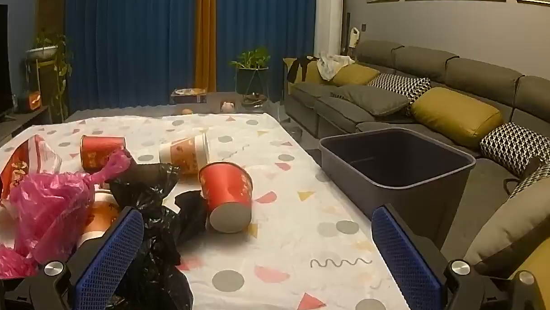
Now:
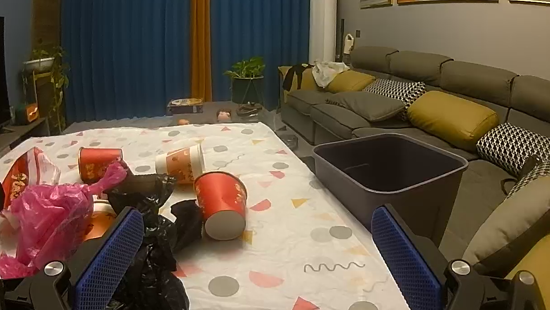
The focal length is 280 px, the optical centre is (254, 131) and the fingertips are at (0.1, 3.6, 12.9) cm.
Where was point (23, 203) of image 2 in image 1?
[22, 192]
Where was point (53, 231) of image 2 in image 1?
[52, 222]
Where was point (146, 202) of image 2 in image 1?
[150, 192]
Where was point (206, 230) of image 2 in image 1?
[211, 222]
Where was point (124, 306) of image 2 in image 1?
[125, 301]
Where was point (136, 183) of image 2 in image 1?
[140, 173]
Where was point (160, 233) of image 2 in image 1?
[164, 226]
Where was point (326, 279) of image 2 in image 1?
[332, 274]
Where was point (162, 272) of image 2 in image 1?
[165, 266]
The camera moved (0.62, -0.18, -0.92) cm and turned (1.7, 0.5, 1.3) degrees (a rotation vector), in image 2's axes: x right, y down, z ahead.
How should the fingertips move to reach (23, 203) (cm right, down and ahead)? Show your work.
In image 1: (22, 192)
Lens distortion: too large to triangulate
Depth ≈ 20.4 cm
Right of the camera ≈ -23.4 cm
Down from the camera ≈ 7.3 cm
From the fingertips = (right, down, depth) - fingertips = (-23.4, 7.3, 20.4) - (0.1, 3.6, 12.9) = (-23.5, 3.7, 7.5) cm
Is that point where the fingertips would close? no
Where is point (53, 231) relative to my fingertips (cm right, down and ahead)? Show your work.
In image 1: (52, 222)
Lens distortion: too large to triangulate
Depth ≈ 20.6 cm
Right of the camera ≈ -19.6 cm
Down from the camera ≈ 9.7 cm
From the fingertips = (right, down, depth) - fingertips = (-19.6, 9.7, 20.6) - (0.1, 3.6, 12.9) = (-19.7, 6.1, 7.7) cm
Is that point where the fingertips would close? no
